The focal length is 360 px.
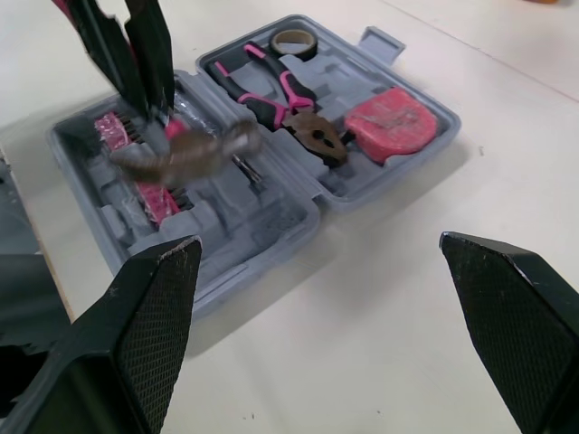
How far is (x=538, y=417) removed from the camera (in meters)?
0.064

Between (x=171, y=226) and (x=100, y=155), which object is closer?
(x=171, y=226)

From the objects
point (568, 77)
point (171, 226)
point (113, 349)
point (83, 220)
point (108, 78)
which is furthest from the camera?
point (568, 77)

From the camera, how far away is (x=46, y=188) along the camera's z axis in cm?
26.3

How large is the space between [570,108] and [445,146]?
12.3 centimetres

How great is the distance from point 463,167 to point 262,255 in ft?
0.514

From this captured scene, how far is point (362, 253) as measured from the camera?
8.60 inches

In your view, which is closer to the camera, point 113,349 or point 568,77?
point 113,349

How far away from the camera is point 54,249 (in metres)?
0.234

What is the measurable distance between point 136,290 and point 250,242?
0.154 meters

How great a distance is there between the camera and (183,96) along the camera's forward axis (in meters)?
0.289

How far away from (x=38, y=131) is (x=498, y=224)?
14.27 inches

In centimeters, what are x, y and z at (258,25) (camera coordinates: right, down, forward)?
(-3.1, -19.9, 35.9)

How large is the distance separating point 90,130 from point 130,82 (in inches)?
5.02

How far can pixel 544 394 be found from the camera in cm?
6.2

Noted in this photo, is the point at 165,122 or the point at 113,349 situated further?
the point at 165,122

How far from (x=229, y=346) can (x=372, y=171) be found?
0.145 m

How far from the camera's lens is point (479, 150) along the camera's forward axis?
0.255 meters

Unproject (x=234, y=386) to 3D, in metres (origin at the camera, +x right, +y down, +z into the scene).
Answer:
(-0.028, 0.087, 0.184)

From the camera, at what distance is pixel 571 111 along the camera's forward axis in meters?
0.273

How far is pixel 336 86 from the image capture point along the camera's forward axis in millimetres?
287

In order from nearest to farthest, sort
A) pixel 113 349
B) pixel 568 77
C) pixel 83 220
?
pixel 113 349 → pixel 83 220 → pixel 568 77

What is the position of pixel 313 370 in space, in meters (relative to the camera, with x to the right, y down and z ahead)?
(0.013, 0.079, 0.186)
